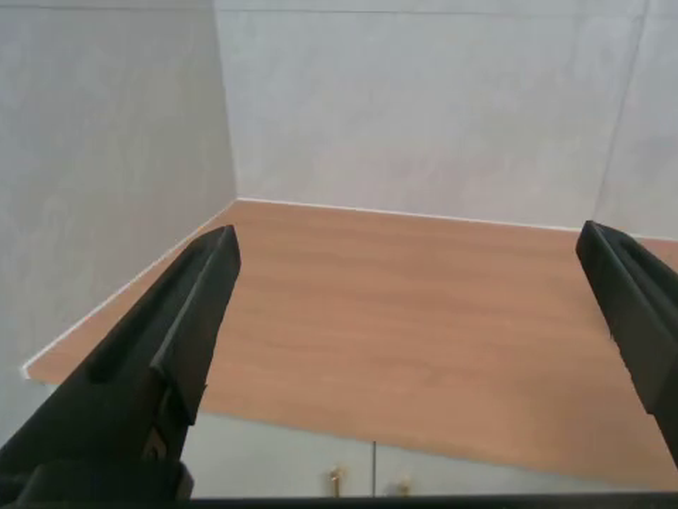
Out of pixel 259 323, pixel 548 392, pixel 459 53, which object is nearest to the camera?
pixel 548 392

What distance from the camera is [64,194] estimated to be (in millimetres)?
659

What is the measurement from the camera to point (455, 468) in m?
0.48

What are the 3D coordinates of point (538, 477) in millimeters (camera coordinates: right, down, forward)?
(209, 233, 458)

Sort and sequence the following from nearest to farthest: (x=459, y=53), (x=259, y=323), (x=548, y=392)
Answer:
(x=548, y=392) < (x=259, y=323) < (x=459, y=53)

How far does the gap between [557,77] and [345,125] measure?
420 mm

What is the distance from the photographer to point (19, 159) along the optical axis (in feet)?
1.93

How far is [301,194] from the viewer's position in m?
1.07

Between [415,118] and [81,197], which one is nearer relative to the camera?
[81,197]

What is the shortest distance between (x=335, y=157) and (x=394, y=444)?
0.67 meters

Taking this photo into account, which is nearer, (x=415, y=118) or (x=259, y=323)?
(x=259, y=323)

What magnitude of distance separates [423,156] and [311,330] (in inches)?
19.05

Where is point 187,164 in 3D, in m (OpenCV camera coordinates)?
(-0.293, -0.175, 0.920)

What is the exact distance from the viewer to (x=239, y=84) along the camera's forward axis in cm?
98.3

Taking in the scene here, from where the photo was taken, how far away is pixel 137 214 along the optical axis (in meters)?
0.81

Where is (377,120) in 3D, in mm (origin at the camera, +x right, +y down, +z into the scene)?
(81, -274, 942)

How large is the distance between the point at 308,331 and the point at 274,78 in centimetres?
56.8

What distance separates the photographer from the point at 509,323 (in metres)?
0.65

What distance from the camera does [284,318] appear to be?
677 mm

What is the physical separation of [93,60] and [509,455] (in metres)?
0.75

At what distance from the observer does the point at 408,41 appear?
2.807ft

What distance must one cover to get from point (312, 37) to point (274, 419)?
718 mm

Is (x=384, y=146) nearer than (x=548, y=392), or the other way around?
(x=548, y=392)
